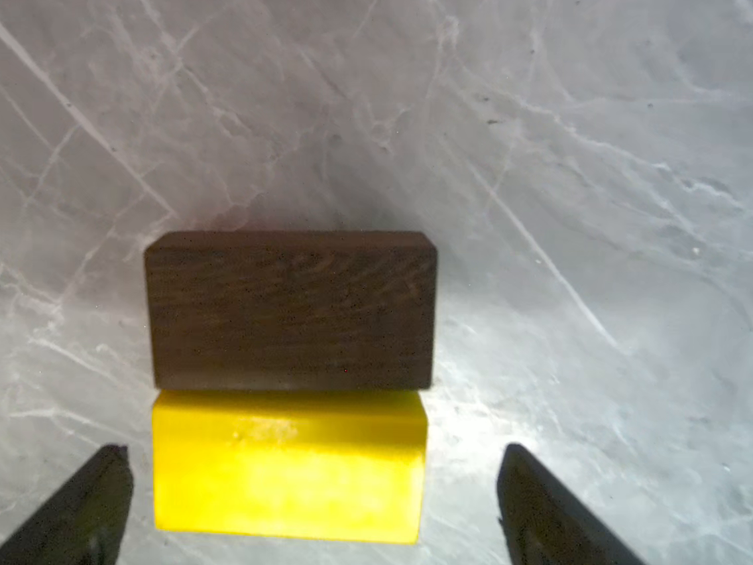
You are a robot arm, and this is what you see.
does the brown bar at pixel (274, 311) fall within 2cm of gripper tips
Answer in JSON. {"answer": false}
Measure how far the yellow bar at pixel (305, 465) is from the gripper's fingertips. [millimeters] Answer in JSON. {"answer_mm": 4}
